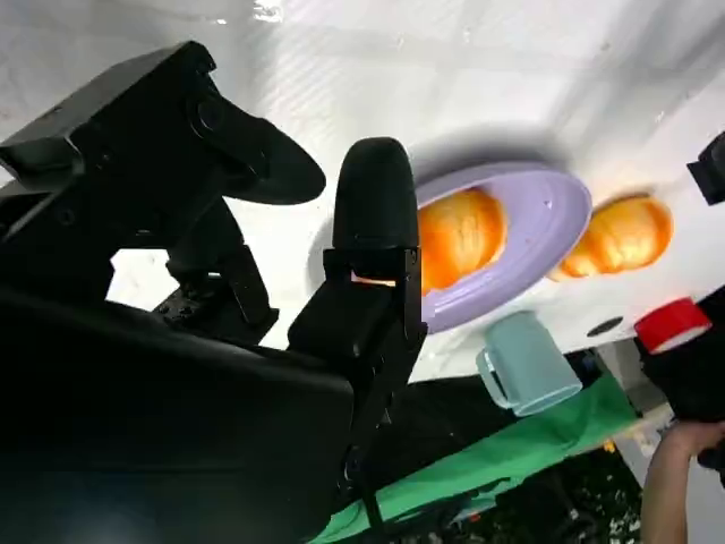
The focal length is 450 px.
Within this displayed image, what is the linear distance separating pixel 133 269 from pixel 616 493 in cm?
381.0

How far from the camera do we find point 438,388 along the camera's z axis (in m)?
0.910

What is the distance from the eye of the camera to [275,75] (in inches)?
7.07

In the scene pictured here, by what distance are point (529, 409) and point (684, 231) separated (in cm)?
24.5

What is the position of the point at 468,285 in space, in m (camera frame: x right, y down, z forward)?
(0.091, 0.007, 0.382)

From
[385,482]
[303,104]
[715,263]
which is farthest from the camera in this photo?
[385,482]

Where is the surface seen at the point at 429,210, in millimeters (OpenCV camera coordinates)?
(36, -36, 241)

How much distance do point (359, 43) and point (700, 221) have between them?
0.434 meters

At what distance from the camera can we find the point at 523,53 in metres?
0.208

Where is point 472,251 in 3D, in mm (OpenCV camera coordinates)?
(62, -14, 252)

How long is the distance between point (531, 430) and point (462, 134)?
918 mm

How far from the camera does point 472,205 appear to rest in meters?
0.251

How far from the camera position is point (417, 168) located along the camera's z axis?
250 millimetres

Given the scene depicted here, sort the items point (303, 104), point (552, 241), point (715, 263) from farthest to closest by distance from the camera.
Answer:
point (715, 263), point (552, 241), point (303, 104)

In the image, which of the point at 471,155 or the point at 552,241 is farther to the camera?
the point at 552,241

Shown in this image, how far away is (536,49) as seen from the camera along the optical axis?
0.208m

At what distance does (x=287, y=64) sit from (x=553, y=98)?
0.480 ft

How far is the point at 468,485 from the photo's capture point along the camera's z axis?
94.9cm

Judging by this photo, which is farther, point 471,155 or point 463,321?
point 463,321

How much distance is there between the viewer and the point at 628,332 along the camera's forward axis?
734mm

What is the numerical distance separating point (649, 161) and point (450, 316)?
191 millimetres

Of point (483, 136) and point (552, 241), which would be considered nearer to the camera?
point (483, 136)

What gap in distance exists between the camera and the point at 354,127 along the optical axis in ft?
0.698
